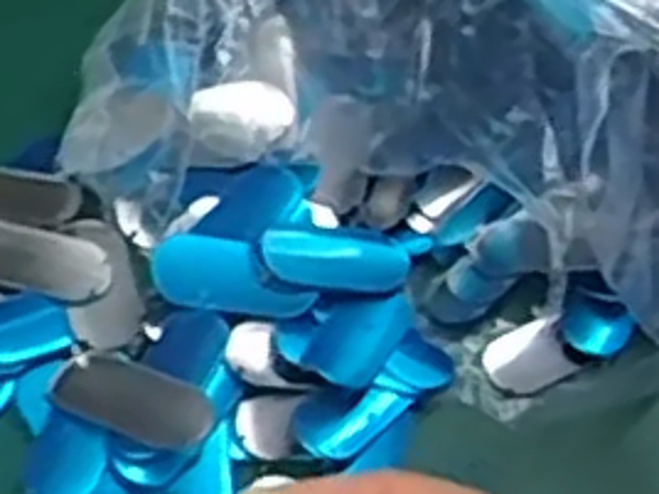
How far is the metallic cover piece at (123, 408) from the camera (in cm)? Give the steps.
Opposite edges: (59, 372), (210, 432)
Physical size ~ 5.4 cm
Apparent size = sqrt((210 - 59)**2 + (432 - 372)**2) = 162 px
Focal length ~ 1430 px
Distance from the camera = focal length * physical size / apparent size = 1430 * 5.4 / 162 = 47.7 cm
